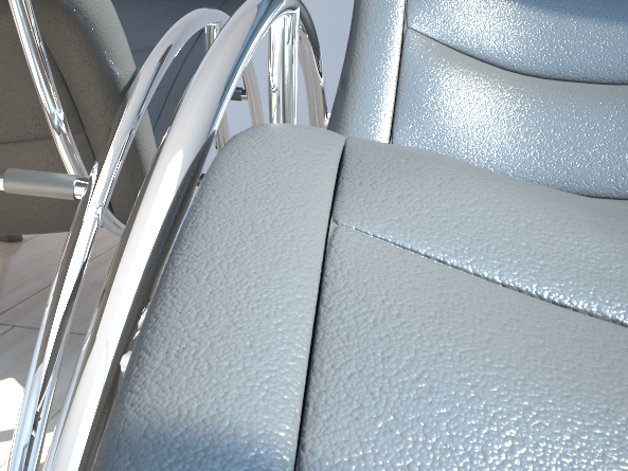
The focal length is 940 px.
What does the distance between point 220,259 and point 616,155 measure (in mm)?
980

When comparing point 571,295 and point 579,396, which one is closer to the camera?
point 579,396

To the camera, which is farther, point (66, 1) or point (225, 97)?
point (66, 1)

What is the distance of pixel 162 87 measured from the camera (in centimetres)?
187

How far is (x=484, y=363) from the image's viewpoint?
0.39 m

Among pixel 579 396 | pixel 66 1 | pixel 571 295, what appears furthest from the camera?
pixel 66 1

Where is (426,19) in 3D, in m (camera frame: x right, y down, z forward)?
(0.16, -0.32, 1.37)

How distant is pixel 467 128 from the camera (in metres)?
1.30

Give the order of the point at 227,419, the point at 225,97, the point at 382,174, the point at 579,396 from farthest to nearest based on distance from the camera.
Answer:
the point at 225,97 → the point at 382,174 → the point at 579,396 → the point at 227,419

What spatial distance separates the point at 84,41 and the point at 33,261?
1459 millimetres

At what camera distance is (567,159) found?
129cm

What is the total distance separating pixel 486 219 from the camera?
0.51m

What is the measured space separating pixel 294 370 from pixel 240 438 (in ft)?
0.15

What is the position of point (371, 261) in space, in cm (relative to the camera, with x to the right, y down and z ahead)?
(3, 1, 45)

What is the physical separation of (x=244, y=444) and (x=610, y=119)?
3.62 ft

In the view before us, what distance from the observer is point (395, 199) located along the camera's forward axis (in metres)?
0.51

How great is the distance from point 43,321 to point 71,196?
169mm

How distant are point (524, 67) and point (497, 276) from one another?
96 cm

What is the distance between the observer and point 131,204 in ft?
4.89

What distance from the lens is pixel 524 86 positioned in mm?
1353

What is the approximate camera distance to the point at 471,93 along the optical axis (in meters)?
1.33

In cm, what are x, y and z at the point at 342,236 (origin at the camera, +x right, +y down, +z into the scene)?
(1, 0, 47)

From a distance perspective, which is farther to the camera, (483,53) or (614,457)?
(483,53)
